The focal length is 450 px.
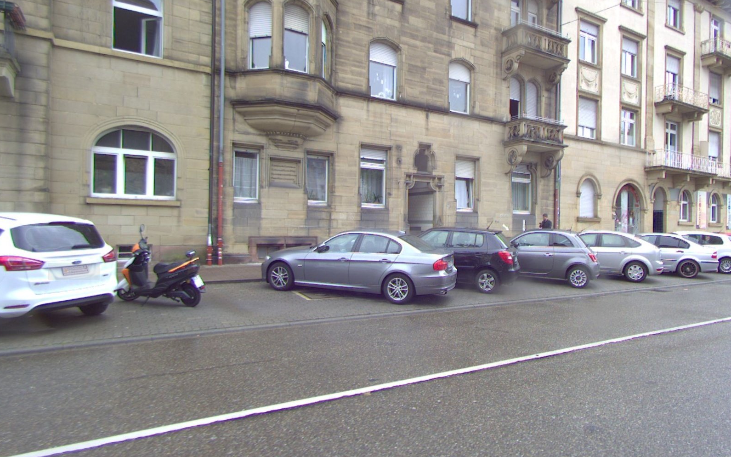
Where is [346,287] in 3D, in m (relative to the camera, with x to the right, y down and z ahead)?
(-0.40, 1.21, 9.82)

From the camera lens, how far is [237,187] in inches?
556

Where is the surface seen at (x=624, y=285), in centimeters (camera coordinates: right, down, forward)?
(720, 152, 1216)

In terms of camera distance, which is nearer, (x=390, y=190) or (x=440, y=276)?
(x=440, y=276)

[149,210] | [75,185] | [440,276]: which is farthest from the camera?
[149,210]

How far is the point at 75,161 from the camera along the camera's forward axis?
1186cm

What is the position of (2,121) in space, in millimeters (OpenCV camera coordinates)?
(-8240, -2348, 10860)

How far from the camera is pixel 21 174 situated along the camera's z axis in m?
11.0

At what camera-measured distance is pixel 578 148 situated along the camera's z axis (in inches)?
837

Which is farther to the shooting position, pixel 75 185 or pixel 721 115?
pixel 721 115

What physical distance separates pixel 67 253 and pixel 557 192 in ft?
62.9

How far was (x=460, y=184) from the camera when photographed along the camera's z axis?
18718 mm

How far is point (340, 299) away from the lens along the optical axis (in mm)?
9345

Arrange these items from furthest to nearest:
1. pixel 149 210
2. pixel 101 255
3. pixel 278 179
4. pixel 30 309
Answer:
pixel 278 179 > pixel 149 210 > pixel 101 255 > pixel 30 309

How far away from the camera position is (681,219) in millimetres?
25765

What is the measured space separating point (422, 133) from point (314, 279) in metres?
8.94

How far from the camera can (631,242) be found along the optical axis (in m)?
13.5

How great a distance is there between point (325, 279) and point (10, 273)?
17.1 feet

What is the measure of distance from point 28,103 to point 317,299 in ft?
27.0

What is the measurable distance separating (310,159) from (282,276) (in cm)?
641

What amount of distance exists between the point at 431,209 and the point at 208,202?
813 centimetres

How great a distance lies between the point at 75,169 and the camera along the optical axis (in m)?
11.9

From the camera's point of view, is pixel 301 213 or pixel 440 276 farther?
pixel 301 213
